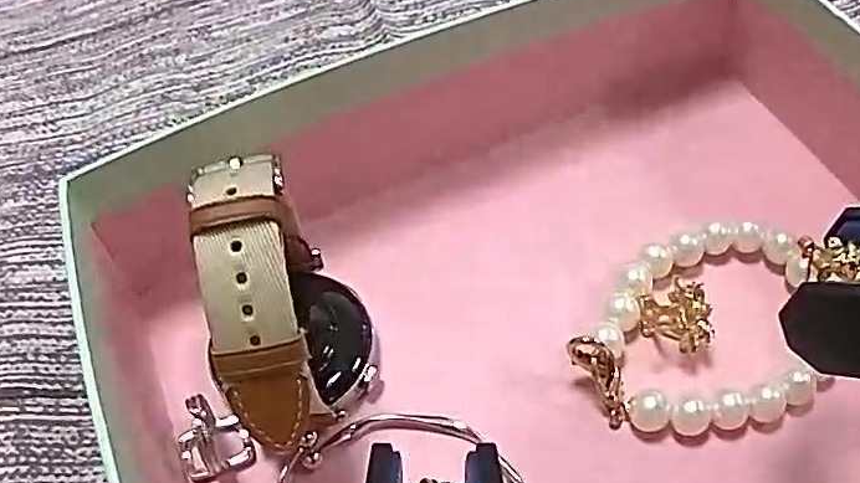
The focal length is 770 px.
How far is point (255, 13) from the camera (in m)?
0.27
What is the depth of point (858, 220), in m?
0.12
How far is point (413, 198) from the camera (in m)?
0.21
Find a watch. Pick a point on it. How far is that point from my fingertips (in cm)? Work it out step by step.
Where the fingertips would meet: pixel (426, 468), depth ≈ 13.1 cm
Watch: pixel (295, 360), depth ≈ 13.6 cm
Forward = object depth - fingertip depth = 13.6 - 13.1 = 0.5 cm
Right of the fingertips ≈ -2.4 cm
Down from the fingertips ≈ -1.8 cm
Distance = √(forward² + right² + down²) = √(0.5² + (-2.4)² + (-1.8)²) = 3.0 cm
